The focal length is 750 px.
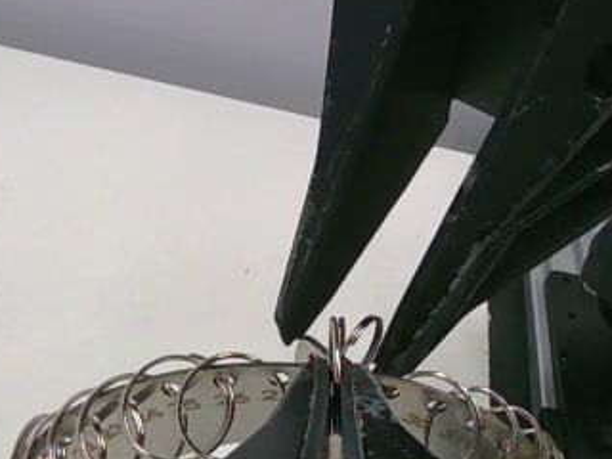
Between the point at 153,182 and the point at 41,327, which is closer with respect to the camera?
the point at 41,327

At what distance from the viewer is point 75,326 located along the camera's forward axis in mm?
489

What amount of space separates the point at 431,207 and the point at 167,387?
509 mm

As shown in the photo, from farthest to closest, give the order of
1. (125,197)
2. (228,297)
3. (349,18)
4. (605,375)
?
(125,197) > (228,297) > (605,375) > (349,18)

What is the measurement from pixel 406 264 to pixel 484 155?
0.45 metres

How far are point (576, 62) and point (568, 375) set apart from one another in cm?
41.2

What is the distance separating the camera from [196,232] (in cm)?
57.5

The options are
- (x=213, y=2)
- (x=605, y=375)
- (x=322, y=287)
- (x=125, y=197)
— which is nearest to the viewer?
(x=322, y=287)

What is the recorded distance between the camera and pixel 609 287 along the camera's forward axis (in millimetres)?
441

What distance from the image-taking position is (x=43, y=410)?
0.44 m

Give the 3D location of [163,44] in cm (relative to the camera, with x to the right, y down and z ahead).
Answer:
(-14.1, -18.2, 76.9)

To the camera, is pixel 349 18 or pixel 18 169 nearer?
pixel 349 18

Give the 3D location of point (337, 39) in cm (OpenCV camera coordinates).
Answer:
(0.6, -3.7, 14.9)

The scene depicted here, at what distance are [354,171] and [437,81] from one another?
31mm

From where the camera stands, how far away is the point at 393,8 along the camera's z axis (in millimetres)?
141

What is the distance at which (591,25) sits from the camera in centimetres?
12.4

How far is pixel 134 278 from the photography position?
1.735 feet

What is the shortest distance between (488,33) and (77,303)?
0.40 m

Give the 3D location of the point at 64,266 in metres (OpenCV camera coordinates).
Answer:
(-0.167, 0.026, 0.527)

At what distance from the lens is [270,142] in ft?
2.23

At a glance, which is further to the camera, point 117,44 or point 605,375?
point 117,44

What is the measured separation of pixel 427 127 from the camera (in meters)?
0.18

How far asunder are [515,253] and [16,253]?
435 mm
